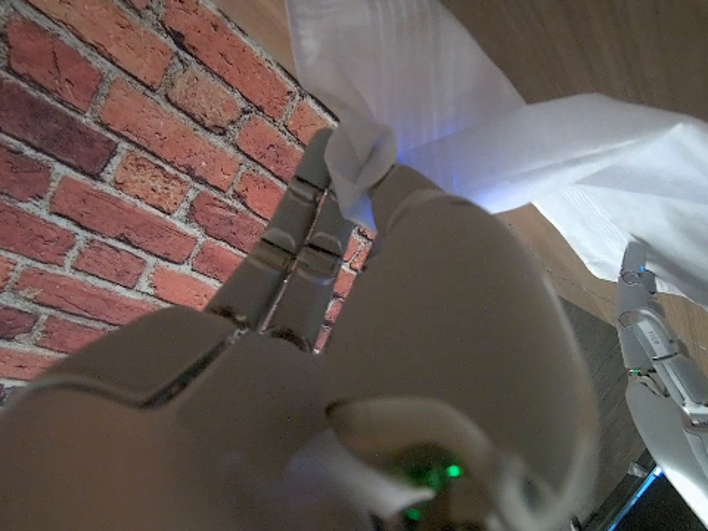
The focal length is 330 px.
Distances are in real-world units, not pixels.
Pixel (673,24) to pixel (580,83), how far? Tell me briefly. roughly 5cm
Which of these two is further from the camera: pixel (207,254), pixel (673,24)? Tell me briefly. Pixel (207,254) is deeper.
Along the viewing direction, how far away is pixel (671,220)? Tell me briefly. 19cm.
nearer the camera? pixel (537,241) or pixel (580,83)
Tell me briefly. Pixel (580,83) is closer.
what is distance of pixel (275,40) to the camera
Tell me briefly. Roughly 43cm from the viewpoint.
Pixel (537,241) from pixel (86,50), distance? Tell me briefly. I get 64cm.
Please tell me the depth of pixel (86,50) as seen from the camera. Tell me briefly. It's roughly 43cm from the lens.
